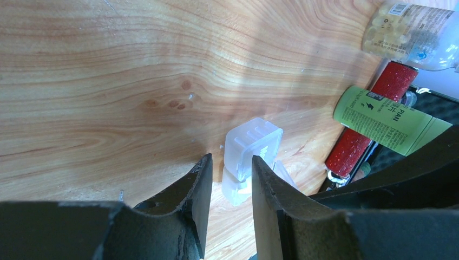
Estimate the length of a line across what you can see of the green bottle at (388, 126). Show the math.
True size ~ 4.8 cm
Opposite edges: (382, 145), (398, 103)
Size in the image = sqrt((398 - 382)**2 + (145 - 103)**2) = 45 px
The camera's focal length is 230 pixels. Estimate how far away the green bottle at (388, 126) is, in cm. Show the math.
Distance = focal length * true size / size in the image = 230 * 4.8 / 45 = 24.5 cm
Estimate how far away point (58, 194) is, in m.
0.095
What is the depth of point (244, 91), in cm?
14.6
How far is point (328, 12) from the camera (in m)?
0.168
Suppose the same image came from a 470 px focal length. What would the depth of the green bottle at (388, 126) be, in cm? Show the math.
Distance = focal length * true size / size in the image = 470 * 4.8 / 45 = 50.1 cm
